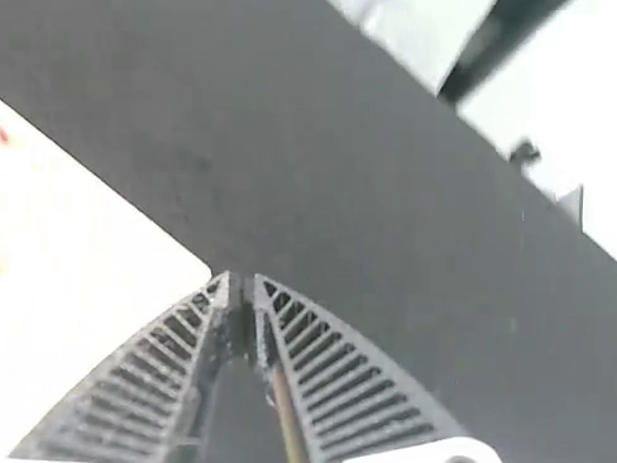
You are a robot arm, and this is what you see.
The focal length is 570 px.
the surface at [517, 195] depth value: 45.3 centimeters
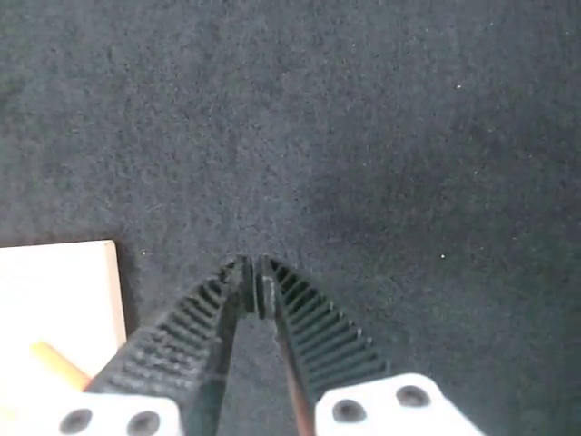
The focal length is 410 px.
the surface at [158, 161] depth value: 15.9 centimeters
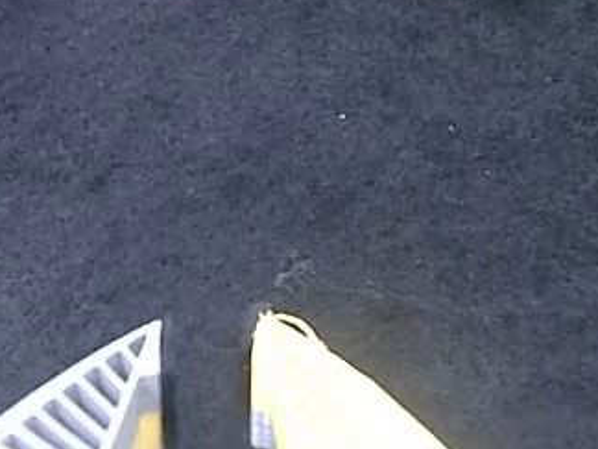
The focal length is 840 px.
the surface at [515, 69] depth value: 16.5 centimeters
